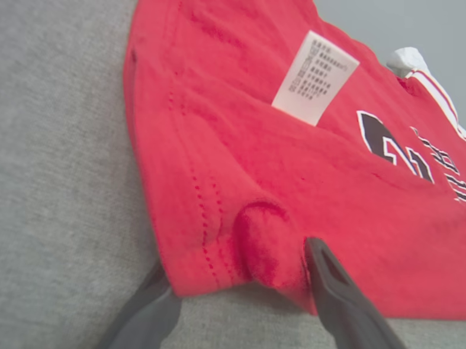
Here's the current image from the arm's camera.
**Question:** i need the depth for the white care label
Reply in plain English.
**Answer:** The camera's distance to the white care label comes out to 11.5 centimeters.

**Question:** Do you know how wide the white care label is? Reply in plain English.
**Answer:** A gripper closing on the white care label needs an opening of about 3.0 centimeters.

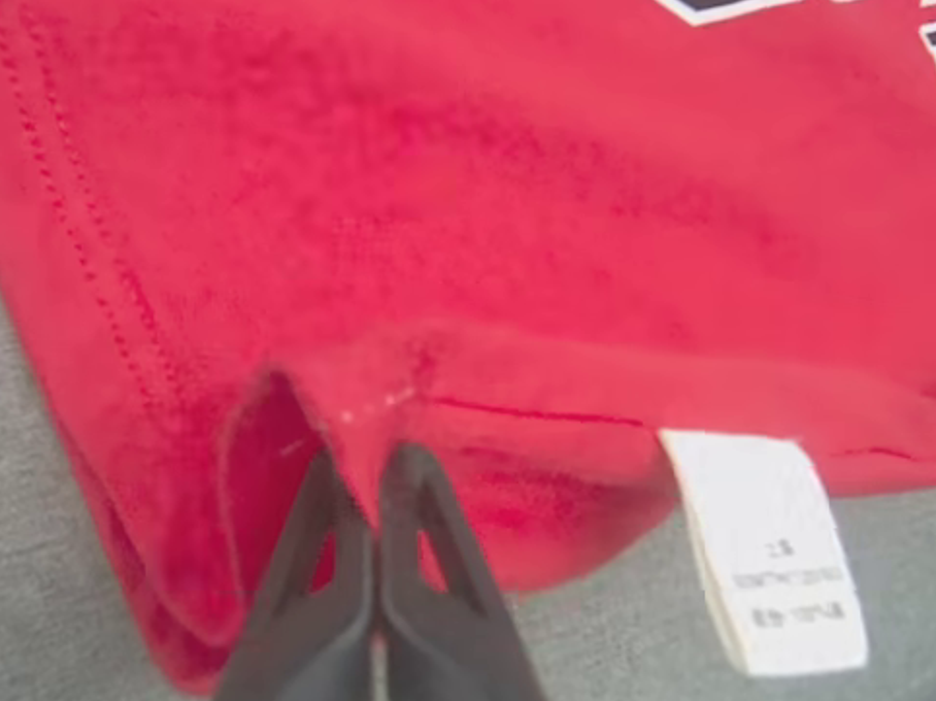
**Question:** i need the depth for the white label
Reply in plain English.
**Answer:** The camera's distance to the white label comes out to 11.5 centimeters.

